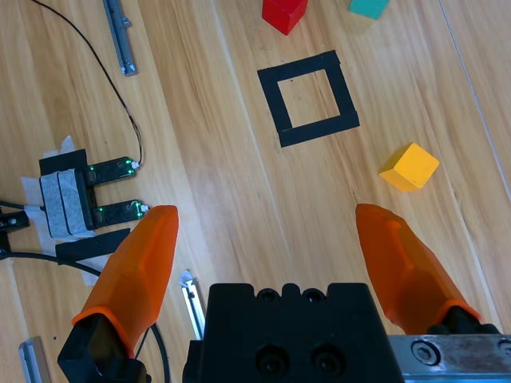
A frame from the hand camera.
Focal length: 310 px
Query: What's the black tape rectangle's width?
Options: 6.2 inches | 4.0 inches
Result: 4.0 inches
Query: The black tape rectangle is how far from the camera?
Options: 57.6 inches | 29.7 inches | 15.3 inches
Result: 15.3 inches
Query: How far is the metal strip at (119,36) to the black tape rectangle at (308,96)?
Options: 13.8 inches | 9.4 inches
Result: 9.4 inches
